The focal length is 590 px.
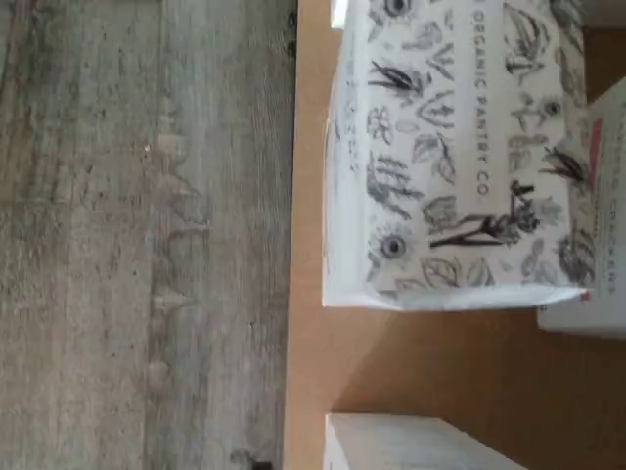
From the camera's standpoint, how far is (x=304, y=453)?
331mm

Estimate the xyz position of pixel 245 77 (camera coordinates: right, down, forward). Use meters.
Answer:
(-0.055, -0.121, 0.428)

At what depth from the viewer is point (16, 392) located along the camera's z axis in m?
0.387

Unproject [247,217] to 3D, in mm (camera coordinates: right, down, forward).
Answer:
(-52, -20, 416)

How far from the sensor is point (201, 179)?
416mm

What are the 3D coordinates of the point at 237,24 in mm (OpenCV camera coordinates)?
(-62, -161, 432)

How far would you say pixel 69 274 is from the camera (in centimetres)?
39.9

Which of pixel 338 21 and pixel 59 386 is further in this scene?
pixel 59 386

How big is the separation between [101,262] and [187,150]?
0.097 meters

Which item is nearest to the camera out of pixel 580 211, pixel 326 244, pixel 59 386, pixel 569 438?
pixel 580 211

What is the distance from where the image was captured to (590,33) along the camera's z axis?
374mm

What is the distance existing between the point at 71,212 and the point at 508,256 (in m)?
0.331

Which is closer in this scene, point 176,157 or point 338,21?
point 338,21

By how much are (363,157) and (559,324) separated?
19.6 centimetres

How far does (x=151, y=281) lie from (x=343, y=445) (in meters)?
0.215

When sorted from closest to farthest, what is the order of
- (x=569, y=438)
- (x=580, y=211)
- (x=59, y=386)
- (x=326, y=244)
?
1. (x=580, y=211)
2. (x=326, y=244)
3. (x=569, y=438)
4. (x=59, y=386)

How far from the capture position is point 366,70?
0.171 metres

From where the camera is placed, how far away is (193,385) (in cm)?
39.8

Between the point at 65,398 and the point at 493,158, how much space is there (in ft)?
1.102

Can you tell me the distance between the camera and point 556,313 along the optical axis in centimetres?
31.9

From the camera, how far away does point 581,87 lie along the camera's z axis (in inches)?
6.70

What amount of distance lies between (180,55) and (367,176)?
0.307 metres

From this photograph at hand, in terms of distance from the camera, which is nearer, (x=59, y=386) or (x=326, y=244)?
(x=326, y=244)
